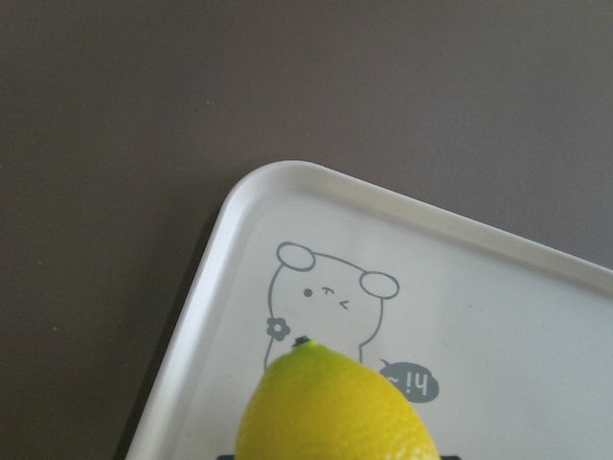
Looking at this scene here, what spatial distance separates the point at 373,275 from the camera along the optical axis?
0.697 feet

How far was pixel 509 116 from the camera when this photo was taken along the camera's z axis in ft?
0.83

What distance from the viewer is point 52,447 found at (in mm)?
173

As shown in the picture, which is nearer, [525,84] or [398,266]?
[398,266]

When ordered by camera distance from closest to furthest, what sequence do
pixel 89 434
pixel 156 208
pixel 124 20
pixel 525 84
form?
pixel 89 434 < pixel 156 208 < pixel 124 20 < pixel 525 84

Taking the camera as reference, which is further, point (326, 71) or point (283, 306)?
point (326, 71)

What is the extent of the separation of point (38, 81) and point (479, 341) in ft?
0.80

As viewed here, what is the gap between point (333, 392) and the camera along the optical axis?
0.12 m

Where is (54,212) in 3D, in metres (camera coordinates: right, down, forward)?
(-0.111, -0.009, 0.196)

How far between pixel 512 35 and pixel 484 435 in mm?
225

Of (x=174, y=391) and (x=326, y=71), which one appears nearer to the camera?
(x=174, y=391)

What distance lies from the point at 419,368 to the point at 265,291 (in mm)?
79

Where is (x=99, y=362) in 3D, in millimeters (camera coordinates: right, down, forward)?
(-86, 54, 184)

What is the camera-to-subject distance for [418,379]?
203 millimetres

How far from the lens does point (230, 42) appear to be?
0.764ft

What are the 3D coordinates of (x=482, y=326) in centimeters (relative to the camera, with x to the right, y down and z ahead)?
(8.5, 4.5, 21.6)

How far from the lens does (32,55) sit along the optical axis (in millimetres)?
212

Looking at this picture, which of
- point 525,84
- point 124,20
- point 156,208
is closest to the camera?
point 156,208

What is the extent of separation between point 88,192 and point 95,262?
3.2cm

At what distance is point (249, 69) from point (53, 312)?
0.15 meters

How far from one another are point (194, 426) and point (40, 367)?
67 millimetres

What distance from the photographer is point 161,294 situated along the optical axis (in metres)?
0.20

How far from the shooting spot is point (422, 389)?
203 mm
